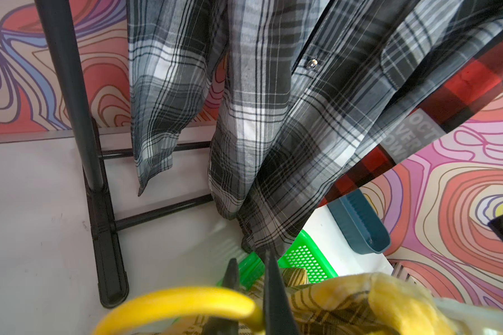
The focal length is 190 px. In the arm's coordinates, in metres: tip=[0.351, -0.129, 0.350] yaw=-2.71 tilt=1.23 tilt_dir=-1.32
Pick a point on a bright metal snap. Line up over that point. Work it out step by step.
Bright metal snap: at (312, 64)
Spot straight below the gripper: (154, 319)
Error right in the image ≈ 0.076 m
Error up in the image ≈ 0.214 m
Image right, in the arm's axes = (cos(yaw), sin(yaw)) = (cos(-2.71), sin(-2.71)) = (-0.908, -0.418)
Image up, in the arm's axes = (-sin(yaw), cos(yaw)) = (0.418, -0.908)
Move = error right × image right + error up × image up = 0.076 × (-0.908, -0.418) + 0.214 × (0.418, -0.908) = (0.020, -0.226) m
New position = tip + move = (0.351, -0.129) + (0.020, -0.226) = (0.371, -0.355) m
Length of the move = √(0.020² + (-0.226)²) = 0.227 m
Lined up to begin with (within 0.02 m)? 0.227 ≥ 0.02, so no
